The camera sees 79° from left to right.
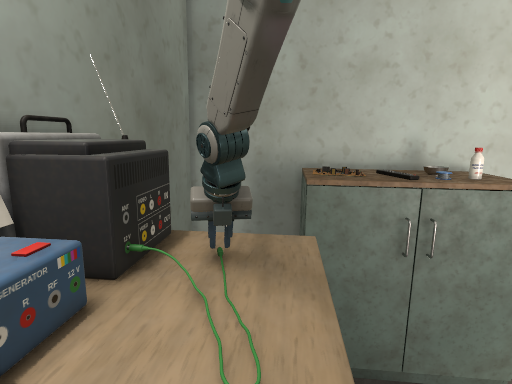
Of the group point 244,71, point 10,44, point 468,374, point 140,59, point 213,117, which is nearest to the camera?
point 244,71

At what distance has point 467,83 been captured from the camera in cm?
148.2

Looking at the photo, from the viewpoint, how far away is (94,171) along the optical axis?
0.491 meters

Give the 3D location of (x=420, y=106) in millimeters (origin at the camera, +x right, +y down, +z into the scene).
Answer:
(803, -417, 1521)

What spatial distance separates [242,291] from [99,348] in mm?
211

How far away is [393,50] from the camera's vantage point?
1489 mm

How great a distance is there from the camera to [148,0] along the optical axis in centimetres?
114.1

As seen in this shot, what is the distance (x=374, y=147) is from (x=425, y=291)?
0.713 metres

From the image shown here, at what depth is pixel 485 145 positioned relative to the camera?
4.996ft

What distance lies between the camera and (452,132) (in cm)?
152.8

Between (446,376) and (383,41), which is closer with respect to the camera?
(446,376)

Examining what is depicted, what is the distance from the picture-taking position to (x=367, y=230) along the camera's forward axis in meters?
1.206

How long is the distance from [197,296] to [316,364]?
0.693 ft

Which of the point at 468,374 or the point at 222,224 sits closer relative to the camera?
the point at 222,224

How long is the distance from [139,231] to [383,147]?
133.8 cm

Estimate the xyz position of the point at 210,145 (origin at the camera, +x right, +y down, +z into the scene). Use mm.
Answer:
(-70, -71, 477)

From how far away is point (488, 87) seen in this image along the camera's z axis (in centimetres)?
147.6

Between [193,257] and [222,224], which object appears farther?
[193,257]

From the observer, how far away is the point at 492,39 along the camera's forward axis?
4.720ft

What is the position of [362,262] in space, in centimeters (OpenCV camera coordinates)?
(42.0, 27.8, 123.1)

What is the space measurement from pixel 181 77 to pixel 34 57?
91.9 centimetres

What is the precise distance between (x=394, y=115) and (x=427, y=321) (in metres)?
0.943

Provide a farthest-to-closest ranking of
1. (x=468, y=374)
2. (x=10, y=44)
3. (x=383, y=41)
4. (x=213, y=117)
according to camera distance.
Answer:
(x=383, y=41) → (x=468, y=374) → (x=10, y=44) → (x=213, y=117)
